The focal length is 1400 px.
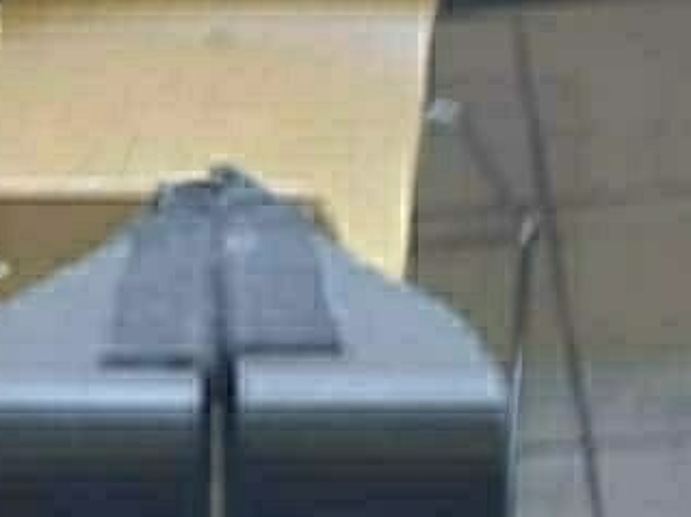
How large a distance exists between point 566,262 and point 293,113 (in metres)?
0.409

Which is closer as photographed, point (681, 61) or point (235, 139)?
point (235, 139)

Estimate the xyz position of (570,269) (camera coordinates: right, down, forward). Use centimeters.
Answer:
(21.2, 0.9, 133.5)

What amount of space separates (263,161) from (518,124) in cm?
47.0

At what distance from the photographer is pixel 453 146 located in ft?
4.549

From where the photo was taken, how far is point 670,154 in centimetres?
137.5

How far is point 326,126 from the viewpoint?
102.1 centimetres

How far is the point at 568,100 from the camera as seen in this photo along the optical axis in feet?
4.671

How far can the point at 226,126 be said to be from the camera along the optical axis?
103.6cm

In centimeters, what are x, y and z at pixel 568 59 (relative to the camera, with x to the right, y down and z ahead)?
(23.2, -20.8, 144.8)

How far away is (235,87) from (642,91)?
52.9cm

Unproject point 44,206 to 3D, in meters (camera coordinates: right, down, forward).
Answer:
(-0.131, -0.022, 0.601)

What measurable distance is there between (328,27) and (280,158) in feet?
0.391

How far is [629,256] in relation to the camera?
1331mm

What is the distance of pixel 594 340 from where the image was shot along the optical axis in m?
1.300

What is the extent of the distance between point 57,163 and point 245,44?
17.1 centimetres

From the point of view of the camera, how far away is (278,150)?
3.343 feet

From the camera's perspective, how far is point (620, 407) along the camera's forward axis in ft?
4.182

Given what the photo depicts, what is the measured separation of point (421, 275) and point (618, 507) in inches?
11.05
